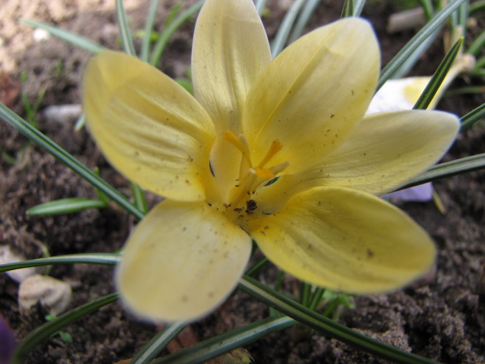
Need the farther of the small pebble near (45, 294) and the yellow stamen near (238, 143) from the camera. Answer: the small pebble
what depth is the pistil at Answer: 91 millimeters
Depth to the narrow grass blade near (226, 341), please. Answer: 88 millimeters
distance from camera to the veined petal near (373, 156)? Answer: 90 millimeters
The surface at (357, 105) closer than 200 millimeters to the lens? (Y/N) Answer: Y
